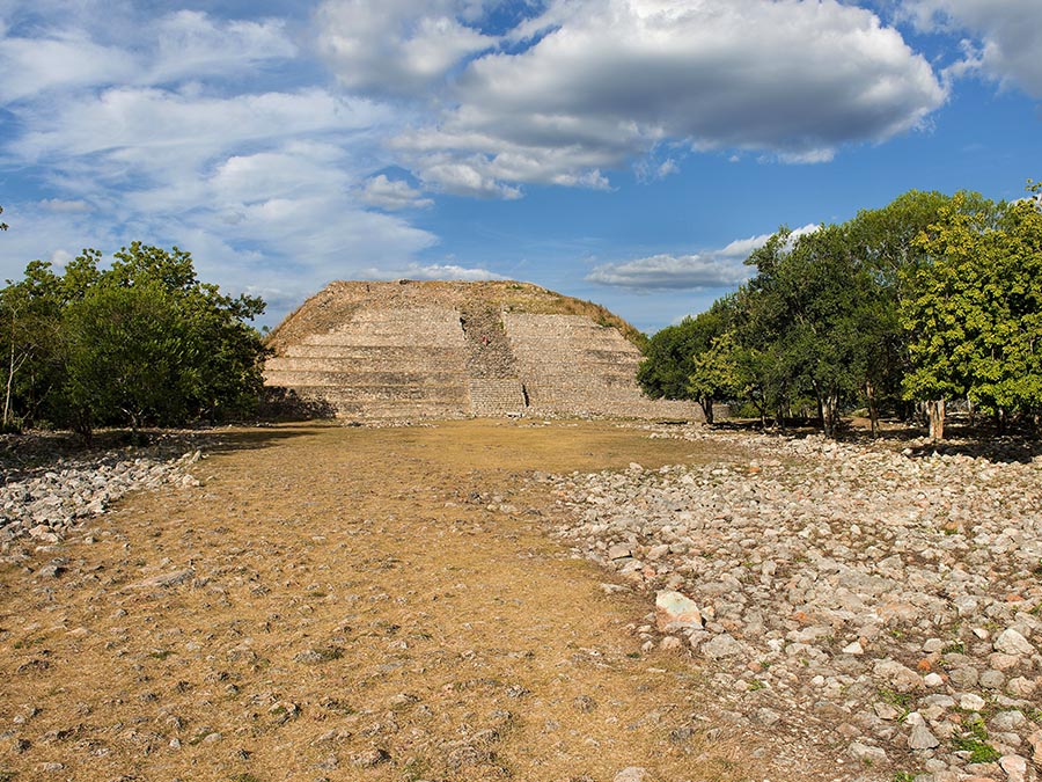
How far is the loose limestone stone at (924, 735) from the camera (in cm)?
568.8
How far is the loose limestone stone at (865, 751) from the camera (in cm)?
559.2
